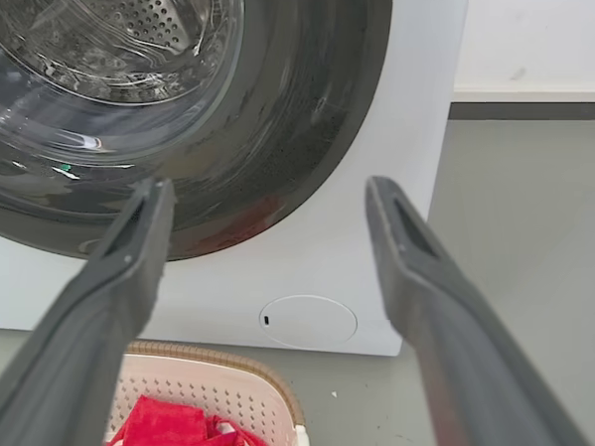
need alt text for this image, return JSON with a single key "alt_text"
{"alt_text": "Gripper view of a front-loading washing machine with a laundry basket in front of it"}
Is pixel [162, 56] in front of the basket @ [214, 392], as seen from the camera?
Yes
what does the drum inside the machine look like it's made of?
It looks like shiny perforated metal, probably stainless steel.
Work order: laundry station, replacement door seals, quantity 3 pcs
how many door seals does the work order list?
The work order lists 3 pcs.
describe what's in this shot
A gripper's two grey fingers reach toward the front of a white washing machine with a dark round door, with a pale pink basket holding red fabric on the grey floor below.
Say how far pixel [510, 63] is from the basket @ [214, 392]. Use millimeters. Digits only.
867
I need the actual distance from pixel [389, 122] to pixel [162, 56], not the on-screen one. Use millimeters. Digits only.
210
